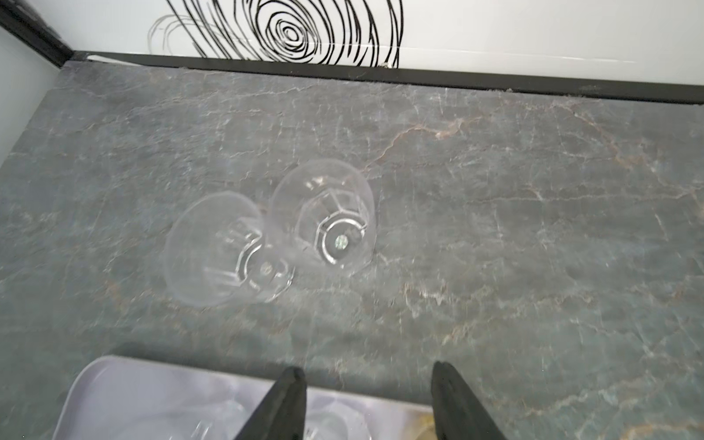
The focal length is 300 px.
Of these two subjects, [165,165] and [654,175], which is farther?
[165,165]

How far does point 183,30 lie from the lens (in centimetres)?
43.1

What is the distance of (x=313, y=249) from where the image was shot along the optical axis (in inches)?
12.23

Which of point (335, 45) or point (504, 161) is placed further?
point (335, 45)

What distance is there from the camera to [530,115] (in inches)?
12.05

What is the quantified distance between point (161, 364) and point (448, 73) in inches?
17.05

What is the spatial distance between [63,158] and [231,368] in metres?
0.37

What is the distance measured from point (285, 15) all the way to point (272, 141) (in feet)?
0.50

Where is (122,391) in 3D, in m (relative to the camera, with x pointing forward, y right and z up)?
(0.303, -0.221, -0.155)

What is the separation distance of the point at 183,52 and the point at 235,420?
1.574ft

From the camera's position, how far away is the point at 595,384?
22.9 centimetres

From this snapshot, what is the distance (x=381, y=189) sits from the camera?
0.32 m

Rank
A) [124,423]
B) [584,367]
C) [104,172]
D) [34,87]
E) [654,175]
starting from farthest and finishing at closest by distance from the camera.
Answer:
[34,87] → [104,172] → [124,423] → [654,175] → [584,367]

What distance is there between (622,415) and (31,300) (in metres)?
0.59

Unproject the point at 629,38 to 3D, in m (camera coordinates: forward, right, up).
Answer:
(0.278, 0.280, 0.172)

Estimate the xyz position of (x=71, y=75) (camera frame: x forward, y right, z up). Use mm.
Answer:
(474, -432, 211)

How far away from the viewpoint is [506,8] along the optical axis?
0.942 feet

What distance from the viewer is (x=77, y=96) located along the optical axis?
456 mm

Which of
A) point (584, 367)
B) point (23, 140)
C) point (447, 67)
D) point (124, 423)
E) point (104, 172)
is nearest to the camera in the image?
point (584, 367)

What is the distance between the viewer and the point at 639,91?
0.998ft

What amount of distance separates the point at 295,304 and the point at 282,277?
3.0 centimetres

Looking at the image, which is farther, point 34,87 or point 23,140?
point 34,87

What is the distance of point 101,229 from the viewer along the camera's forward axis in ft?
1.22
